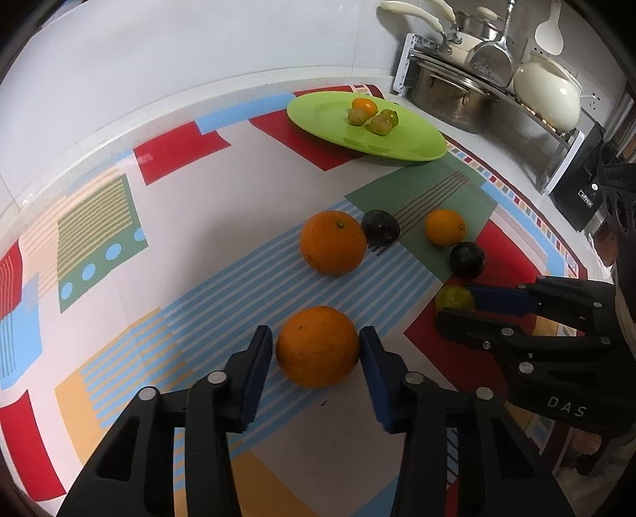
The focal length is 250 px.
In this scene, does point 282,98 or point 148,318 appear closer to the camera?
point 148,318

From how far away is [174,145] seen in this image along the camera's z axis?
0.225 meters

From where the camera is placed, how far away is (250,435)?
0.337ft

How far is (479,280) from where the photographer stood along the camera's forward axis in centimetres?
17.2

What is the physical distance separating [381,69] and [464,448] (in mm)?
599

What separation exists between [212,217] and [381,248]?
5.24 inches

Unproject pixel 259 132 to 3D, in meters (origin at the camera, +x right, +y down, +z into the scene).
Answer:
(-0.067, -0.166, 0.258)

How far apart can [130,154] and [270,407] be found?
29.7cm

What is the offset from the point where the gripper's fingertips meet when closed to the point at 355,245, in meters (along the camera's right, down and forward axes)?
(0.023, -0.049, 0.010)

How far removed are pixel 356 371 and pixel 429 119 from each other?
47.6 centimetres

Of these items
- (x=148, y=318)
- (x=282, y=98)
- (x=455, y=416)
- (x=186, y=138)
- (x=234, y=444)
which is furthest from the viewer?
(x=282, y=98)

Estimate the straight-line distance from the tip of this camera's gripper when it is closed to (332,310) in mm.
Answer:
25

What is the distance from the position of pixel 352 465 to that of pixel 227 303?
12.0 cm

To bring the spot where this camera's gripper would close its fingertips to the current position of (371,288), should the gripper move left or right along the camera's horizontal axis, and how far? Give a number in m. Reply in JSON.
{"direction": "right", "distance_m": 0.037}

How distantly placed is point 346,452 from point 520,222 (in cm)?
32.2

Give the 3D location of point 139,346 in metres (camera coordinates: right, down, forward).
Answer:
(-0.110, 0.048, 0.119)

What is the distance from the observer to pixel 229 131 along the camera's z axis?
0.835 ft

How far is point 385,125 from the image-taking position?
26.0 centimetres

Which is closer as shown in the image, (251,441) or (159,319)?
(251,441)

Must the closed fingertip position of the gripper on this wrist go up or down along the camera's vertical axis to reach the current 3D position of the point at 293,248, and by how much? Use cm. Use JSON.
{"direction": "up", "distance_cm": 4.9}

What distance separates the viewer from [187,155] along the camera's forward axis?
0.222 m

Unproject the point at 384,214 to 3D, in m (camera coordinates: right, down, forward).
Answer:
(0.049, -0.039, 0.164)

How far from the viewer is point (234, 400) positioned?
0.068 m

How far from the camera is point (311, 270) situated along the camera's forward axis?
161mm

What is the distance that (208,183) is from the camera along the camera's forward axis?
0.658 ft

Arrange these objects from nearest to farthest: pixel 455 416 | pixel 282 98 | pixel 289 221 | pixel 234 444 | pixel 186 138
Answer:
1. pixel 455 416
2. pixel 234 444
3. pixel 289 221
4. pixel 186 138
5. pixel 282 98

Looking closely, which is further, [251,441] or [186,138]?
[186,138]
